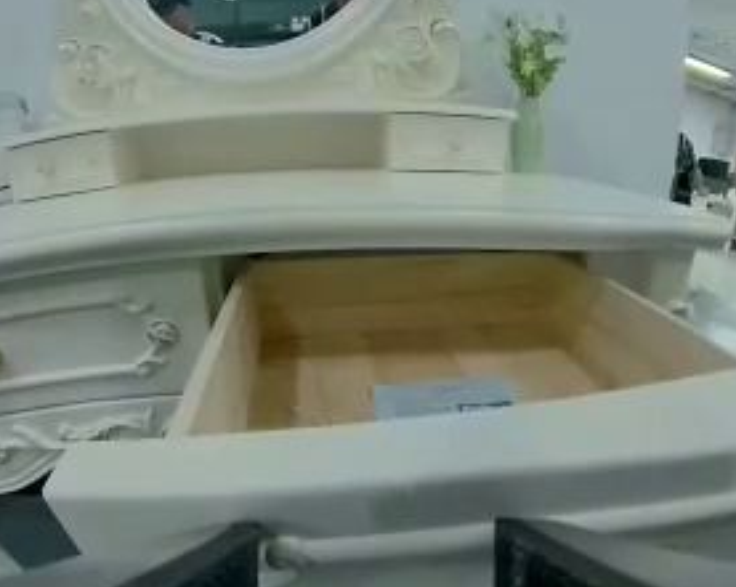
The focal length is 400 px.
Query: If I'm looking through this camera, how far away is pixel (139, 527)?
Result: Approximately 100 mm
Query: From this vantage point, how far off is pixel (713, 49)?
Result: Approximately 3390 mm
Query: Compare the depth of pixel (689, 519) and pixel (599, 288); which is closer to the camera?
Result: Pixel (689, 519)
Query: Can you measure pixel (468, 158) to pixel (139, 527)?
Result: Approximately 557 mm
